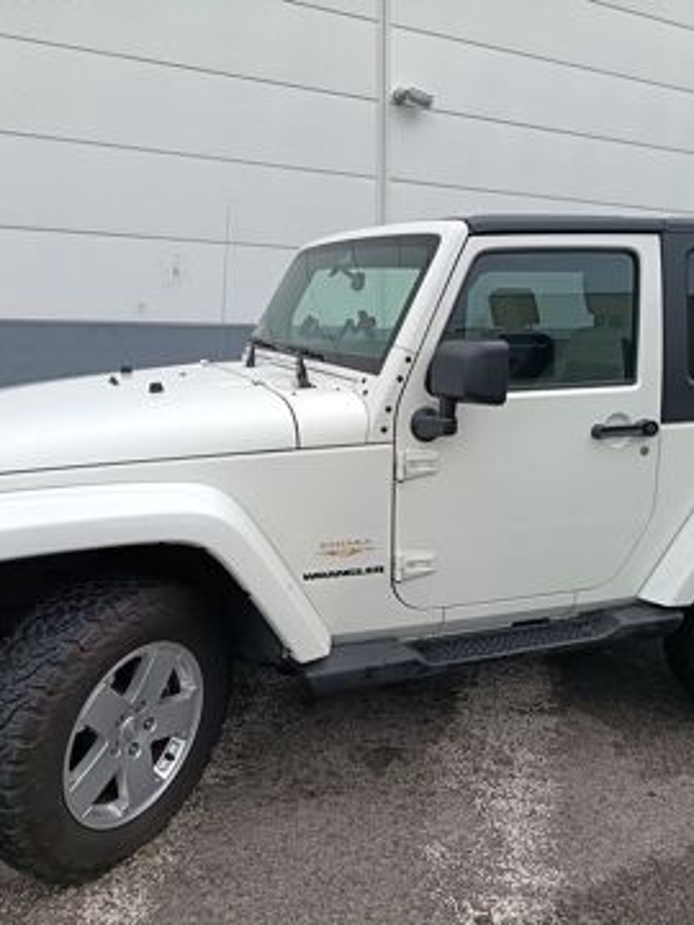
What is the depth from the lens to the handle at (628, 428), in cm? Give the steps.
Opposite edges: (590, 431), (659, 428)
Real span across the view ≈ 22.2 cm
Span in the image = √((659 − 590)² + (431 − 428)²) = 69 px
Focal length ≈ 850 px
Depth = focal length × real span / span in the image = 850 × 22.2 / 69 = 273.5 cm
